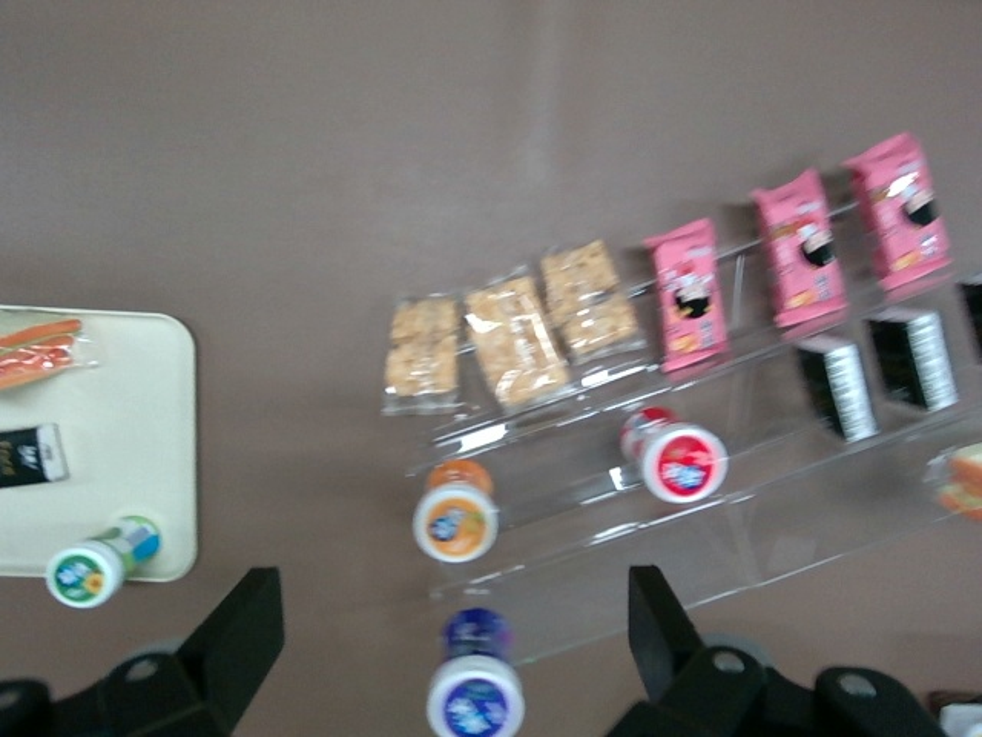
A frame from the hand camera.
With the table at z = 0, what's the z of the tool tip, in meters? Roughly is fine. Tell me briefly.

I'd estimate 0.42 meters.

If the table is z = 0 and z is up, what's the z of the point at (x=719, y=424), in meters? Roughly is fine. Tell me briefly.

It's 0.00 meters up.

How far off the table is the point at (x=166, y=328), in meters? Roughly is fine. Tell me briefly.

Its height is 0.00 meters.

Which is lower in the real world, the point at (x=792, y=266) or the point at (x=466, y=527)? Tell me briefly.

It's the point at (x=792, y=266).

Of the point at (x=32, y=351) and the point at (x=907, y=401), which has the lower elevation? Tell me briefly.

The point at (x=32, y=351) is lower.

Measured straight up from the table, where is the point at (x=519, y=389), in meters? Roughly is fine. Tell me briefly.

Its height is 0.05 meters.

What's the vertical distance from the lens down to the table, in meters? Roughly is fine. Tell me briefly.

The camera is at 0.57 meters.

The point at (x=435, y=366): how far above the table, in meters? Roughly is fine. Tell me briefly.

It's 0.05 meters up.

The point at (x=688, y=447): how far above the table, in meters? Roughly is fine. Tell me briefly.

Its height is 0.17 meters.

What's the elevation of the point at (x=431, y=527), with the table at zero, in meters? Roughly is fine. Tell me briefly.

It's 0.17 meters up.

